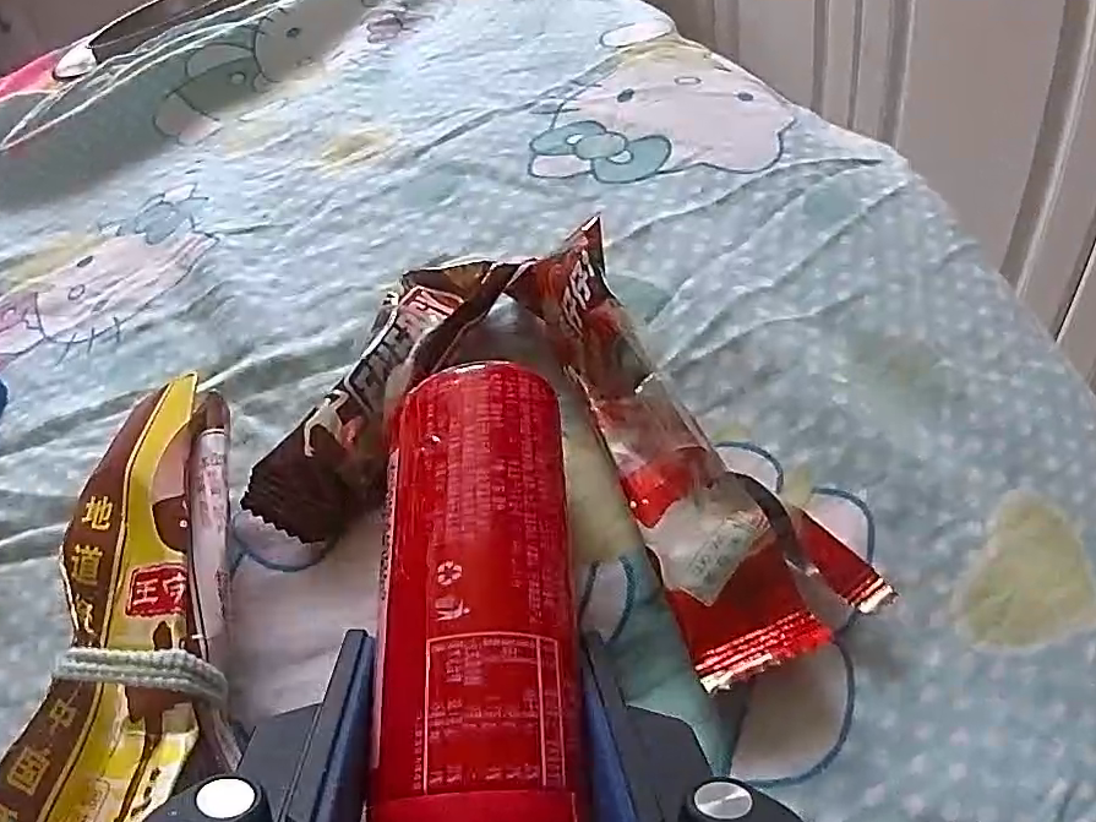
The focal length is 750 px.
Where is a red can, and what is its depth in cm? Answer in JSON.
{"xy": [475, 815], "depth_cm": 8.8}
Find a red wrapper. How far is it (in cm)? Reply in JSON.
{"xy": [740, 610], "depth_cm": 11.5}
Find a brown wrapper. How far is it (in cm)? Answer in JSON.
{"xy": [319, 478], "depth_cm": 14.8}
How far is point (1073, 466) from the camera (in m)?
0.124
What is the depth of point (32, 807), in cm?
9.3
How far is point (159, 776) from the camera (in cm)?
10.0
